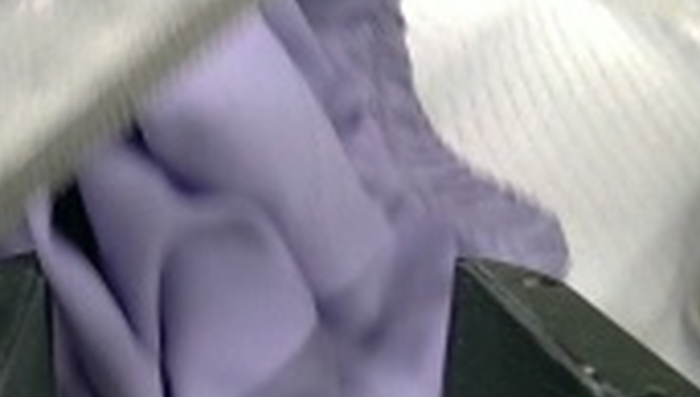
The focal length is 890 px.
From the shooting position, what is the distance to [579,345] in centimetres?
8.4

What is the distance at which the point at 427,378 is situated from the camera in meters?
0.155

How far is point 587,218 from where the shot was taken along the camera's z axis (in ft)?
0.721

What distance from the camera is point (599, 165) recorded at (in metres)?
0.232

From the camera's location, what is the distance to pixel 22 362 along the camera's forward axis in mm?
79

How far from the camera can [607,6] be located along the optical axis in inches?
10.56

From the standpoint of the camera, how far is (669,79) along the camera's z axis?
25.4cm

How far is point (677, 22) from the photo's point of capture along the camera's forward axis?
0.266 metres

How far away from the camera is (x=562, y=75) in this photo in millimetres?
251

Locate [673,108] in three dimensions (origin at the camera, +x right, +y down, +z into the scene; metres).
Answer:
(0.078, -0.021, 0.247)

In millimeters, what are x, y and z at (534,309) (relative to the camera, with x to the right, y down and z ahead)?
(17, 11, 91)
